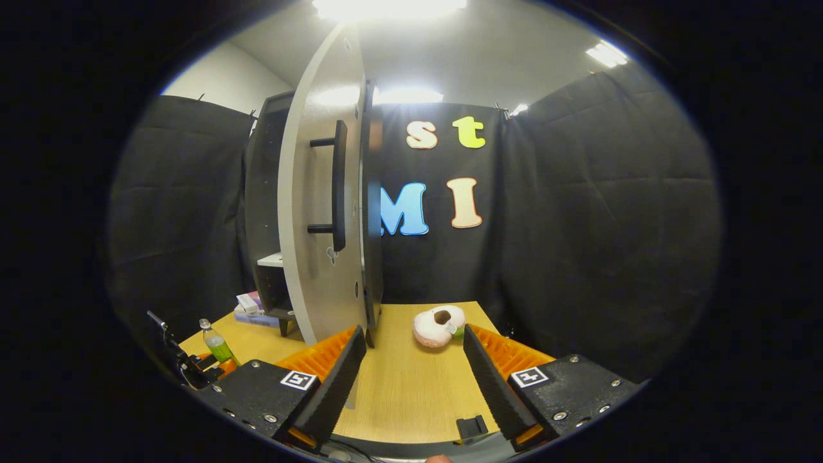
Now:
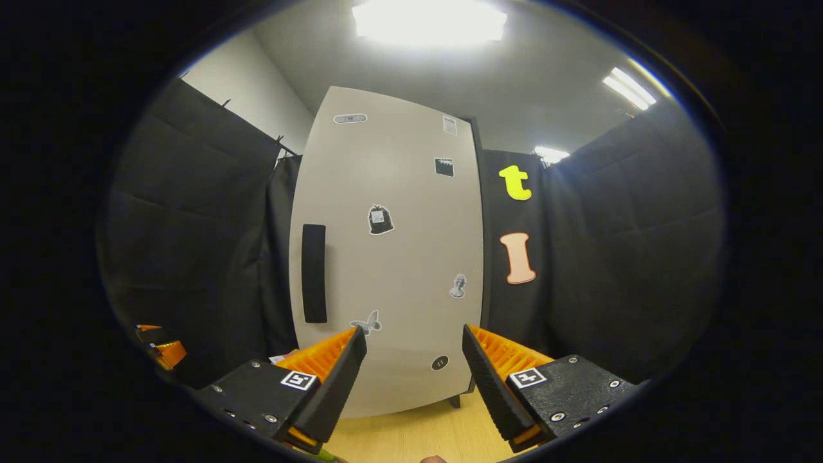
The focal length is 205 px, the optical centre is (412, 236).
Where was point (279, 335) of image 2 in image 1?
[252, 277]
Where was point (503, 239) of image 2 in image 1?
[449, 183]
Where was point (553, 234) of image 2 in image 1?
[506, 182]
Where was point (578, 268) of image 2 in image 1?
[527, 217]
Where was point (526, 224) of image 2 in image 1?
[475, 170]
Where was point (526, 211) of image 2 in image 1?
[477, 158]
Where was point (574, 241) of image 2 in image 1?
[525, 189]
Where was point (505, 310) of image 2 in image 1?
[450, 254]
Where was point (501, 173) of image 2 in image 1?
[455, 124]
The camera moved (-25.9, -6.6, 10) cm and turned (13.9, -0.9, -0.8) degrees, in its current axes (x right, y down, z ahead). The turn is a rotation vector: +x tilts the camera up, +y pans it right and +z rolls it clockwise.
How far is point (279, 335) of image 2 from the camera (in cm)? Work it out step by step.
Match in image 1: (252, 277)
Lens distortion: too large to triangulate
Depth by eye ≈ 70.0 cm
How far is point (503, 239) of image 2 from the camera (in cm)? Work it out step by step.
Match in image 1: (449, 183)
Lens distortion: too large to triangulate
Depth by eye ≈ 99.5 cm
